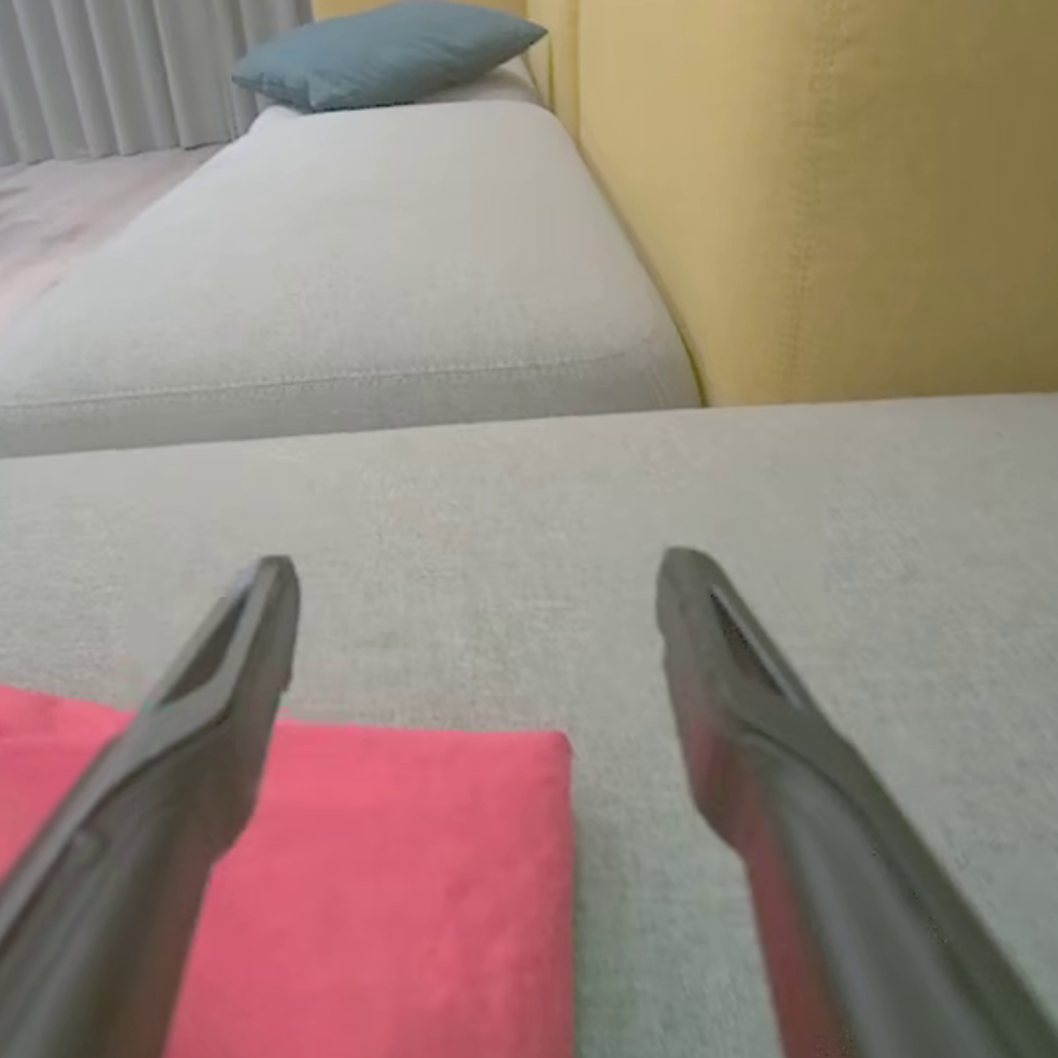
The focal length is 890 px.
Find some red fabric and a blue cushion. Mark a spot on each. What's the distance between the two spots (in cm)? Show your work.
Red fabric: at (378, 973), depth ≈ 16.5 cm
Blue cushion: at (369, 60), depth ≈ 155.0 cm
Gap across the image ≈ 88.5 cm
Depth gap = 155.0 - 16.5 = 138.5 cm
Distance = √(gap across the image² + depth gap²) = √(88.5² + 138.5²) = 164.4 cm
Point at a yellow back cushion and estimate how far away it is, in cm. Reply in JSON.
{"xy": [964, 6], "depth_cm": 43.2}
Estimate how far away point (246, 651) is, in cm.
9.2
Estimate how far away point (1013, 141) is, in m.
0.46
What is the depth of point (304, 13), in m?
3.36
